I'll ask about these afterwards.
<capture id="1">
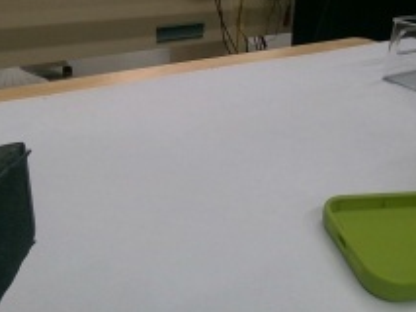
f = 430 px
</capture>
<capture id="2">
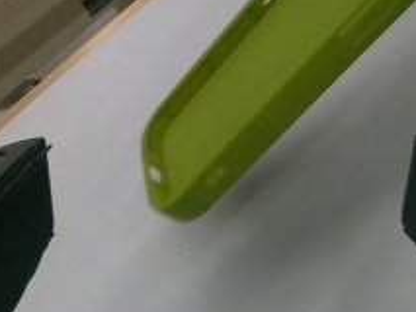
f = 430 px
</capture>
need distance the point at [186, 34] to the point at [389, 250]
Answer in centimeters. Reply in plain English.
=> Close to 27.0 cm.
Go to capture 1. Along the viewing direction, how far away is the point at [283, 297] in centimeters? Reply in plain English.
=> 22.1 cm from the camera.
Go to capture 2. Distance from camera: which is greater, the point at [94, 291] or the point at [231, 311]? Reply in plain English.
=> My answer is the point at [94, 291].
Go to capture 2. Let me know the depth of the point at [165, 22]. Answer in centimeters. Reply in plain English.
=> Close to 41.6 cm.
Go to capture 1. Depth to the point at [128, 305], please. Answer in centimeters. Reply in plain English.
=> Its depth is about 21.1 cm.
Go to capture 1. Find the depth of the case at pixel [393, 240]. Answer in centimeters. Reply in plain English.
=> Approximately 26.2 cm.
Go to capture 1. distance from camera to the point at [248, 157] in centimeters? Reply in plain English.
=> Depth: 34.4 cm.
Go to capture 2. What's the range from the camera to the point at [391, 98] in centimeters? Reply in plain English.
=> Estimated at 21.5 cm.
